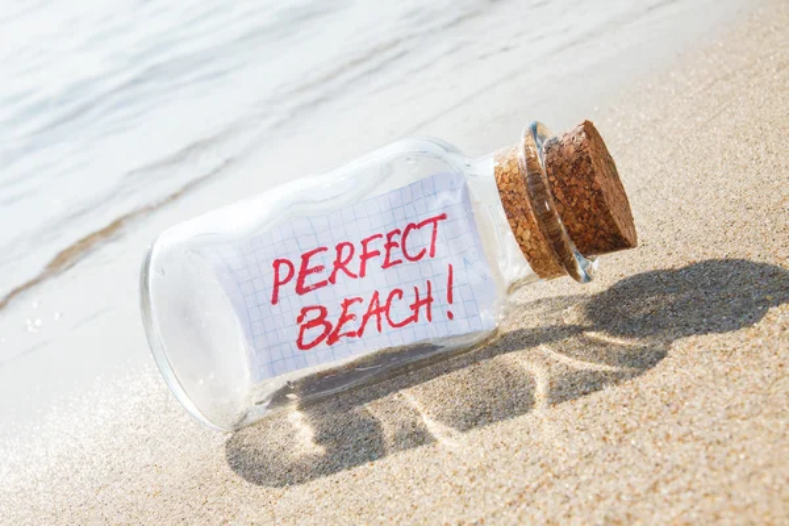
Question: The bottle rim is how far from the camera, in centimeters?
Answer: 30.0 cm

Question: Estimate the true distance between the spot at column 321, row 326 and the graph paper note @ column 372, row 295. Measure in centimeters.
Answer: 1.8 cm

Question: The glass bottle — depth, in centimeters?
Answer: 32.9 cm

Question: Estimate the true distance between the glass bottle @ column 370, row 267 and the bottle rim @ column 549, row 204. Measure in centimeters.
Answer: 5.7 cm

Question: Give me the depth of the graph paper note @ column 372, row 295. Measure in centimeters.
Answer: 32.9 cm

